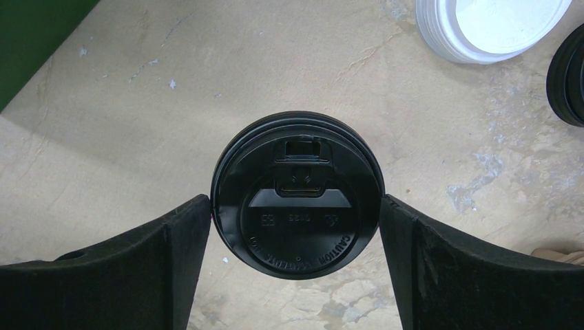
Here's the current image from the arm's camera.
In the camera image, which one lacks the other on its right side: the takeout coffee at (296,196) or the stacked lids at (482,27)?
a. the takeout coffee
b. the stacked lids

b

With image x growing to the right, if the target is the takeout coffee at (296,196) and the gripper is at the stacked lids at (482,27), is the error (target x minus gripper x) negative or positive?
a. negative
b. positive

a

If the picture loses rows of pixels from its top, does the takeout coffee at (296,196) outlast the stacked lids at (482,27)?
a. no
b. yes

b

